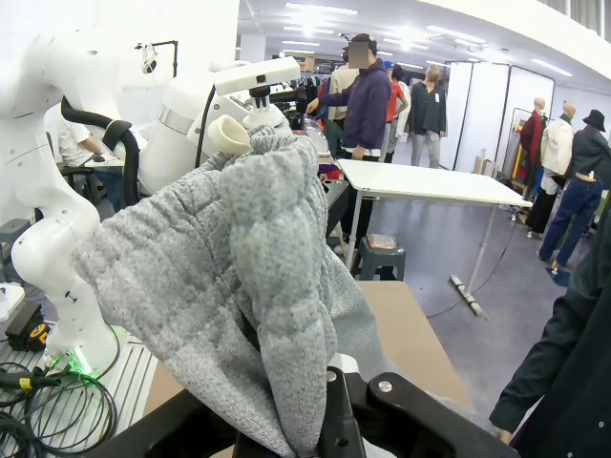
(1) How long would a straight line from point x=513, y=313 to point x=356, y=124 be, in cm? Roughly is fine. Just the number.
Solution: 173
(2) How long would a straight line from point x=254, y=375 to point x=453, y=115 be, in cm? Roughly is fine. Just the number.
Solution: 583
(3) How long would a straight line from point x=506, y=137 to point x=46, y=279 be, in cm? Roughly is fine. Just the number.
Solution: 495
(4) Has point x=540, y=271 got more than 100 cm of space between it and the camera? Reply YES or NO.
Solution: YES
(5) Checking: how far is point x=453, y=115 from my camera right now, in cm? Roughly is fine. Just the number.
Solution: 500
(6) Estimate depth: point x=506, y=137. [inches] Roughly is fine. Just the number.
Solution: 158
